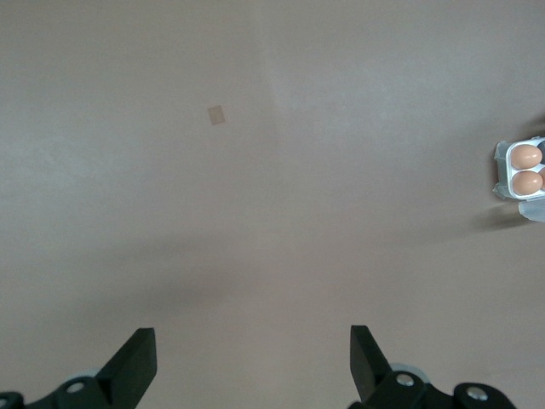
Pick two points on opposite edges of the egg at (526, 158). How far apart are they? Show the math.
True size ≈ 4.1 cm
Edges: (525, 144), (528, 168)
Size in the image = √((528 - 525)² + (168 - 144)²) = 24 px
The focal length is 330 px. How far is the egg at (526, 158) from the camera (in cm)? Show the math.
Distance from the camera = focal length · true size / size in the image = 330 · 4.1 / 24 = 56.4 cm
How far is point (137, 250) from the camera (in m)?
0.585
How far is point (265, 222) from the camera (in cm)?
58.5
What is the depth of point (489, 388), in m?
0.096
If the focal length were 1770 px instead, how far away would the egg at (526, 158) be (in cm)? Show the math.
Distance from the camera = focal length · true size / size in the image = 1770 · 4.1 / 24 = 302.4 cm
